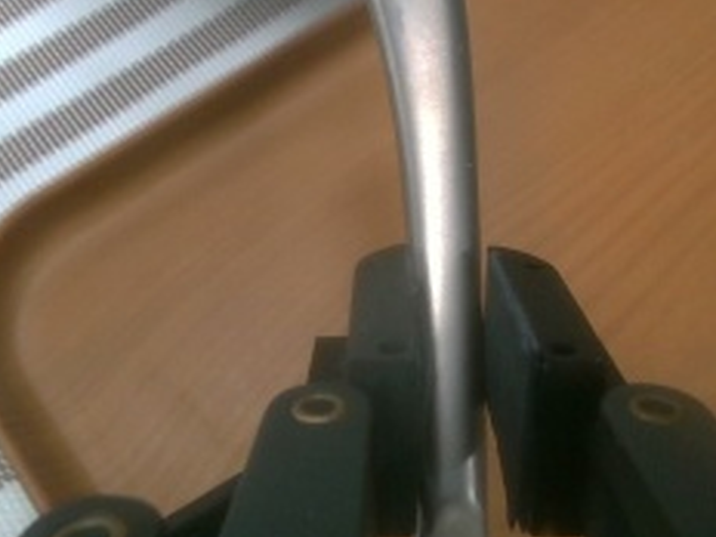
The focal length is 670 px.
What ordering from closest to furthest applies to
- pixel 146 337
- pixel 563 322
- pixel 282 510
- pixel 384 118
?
pixel 282 510 → pixel 563 322 → pixel 146 337 → pixel 384 118

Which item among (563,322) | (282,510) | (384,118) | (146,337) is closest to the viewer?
(282,510)

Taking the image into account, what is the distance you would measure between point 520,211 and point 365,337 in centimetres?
10.1

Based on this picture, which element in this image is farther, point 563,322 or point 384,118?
point 384,118

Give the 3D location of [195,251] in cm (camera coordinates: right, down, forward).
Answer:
(-4.0, -0.4, 16.6)

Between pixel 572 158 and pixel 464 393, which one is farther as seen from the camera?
pixel 572 158

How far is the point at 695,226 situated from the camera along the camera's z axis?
17.0 cm

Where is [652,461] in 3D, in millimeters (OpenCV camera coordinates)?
(28, 18, 62)

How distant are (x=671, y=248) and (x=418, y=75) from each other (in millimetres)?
103

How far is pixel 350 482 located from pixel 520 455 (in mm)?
26

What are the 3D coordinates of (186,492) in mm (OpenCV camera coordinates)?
(-37, 49, 148)

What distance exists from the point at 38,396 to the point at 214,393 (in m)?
0.039

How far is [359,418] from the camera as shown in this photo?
0.070 metres

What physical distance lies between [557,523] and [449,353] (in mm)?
25

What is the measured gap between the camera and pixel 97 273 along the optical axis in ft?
0.535

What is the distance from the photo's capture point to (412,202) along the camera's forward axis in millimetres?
96

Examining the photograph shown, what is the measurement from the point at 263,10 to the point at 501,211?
92 mm

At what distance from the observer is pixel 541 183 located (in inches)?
6.84

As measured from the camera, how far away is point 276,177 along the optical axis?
0.173 meters

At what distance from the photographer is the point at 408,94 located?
0.098 metres

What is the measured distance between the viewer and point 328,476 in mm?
62

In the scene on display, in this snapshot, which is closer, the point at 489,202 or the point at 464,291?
the point at 464,291

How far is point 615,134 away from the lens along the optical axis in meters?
0.179
